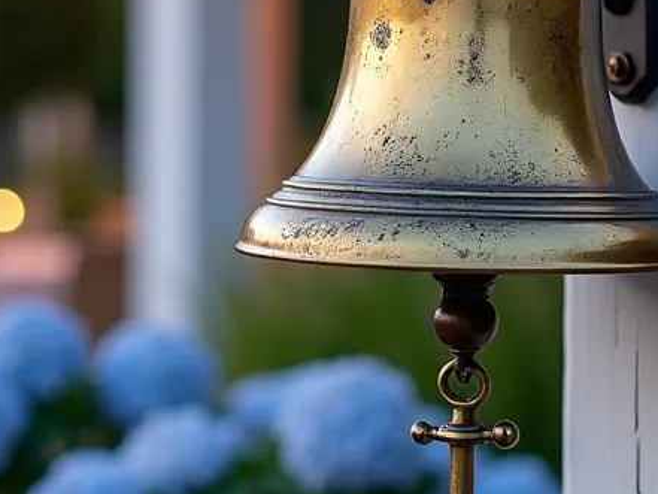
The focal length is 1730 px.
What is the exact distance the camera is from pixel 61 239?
8357 millimetres

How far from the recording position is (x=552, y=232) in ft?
3.63

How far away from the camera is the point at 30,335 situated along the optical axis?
2577 millimetres

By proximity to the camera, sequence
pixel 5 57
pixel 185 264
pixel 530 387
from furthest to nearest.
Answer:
pixel 5 57
pixel 185 264
pixel 530 387

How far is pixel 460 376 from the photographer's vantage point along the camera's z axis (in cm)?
116

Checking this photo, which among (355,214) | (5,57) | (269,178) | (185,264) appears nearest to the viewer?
(355,214)

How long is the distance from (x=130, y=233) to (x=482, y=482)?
617cm

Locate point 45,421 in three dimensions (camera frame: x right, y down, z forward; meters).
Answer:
(-0.43, 0.26, 2.60)

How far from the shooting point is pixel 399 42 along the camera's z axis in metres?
1.19

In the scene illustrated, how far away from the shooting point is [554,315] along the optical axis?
3.52 meters

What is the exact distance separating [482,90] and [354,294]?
270 cm

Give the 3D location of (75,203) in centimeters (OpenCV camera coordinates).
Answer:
(-130, -22, 882)

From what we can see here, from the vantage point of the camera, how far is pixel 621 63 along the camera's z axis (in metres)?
1.30

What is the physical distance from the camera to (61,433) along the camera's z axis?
8.53 ft

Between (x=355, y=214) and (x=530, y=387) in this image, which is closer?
(x=355, y=214)

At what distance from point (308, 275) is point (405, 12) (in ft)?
9.63

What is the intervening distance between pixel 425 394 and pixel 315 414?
1454mm

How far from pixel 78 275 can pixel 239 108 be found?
211 centimetres

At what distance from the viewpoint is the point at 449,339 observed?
3.86ft

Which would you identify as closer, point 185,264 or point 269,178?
point 185,264

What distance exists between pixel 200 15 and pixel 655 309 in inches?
141

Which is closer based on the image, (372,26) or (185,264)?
(372,26)

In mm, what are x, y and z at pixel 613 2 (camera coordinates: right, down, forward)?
(214, -184, 1300)
